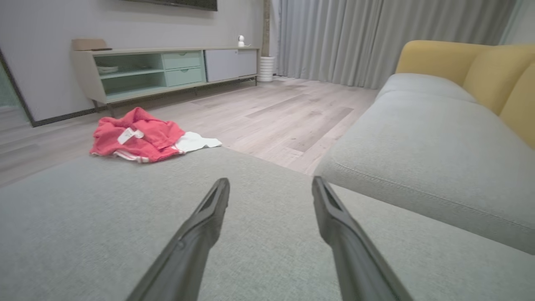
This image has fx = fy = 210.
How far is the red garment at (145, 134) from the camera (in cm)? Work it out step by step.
Actual size ≈ 17.5 cm
Edge pixels: (96, 128), (178, 138)
Size in pixels = √((178 − 96)² + (138 − 128)²) = 83 px
Distance from the camera = focal length × actual size / size in pixels = 210 × 17.5 / 83 = 44.3 cm
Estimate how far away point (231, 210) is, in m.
0.280
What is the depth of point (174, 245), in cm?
6.8
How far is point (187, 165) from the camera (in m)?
0.387
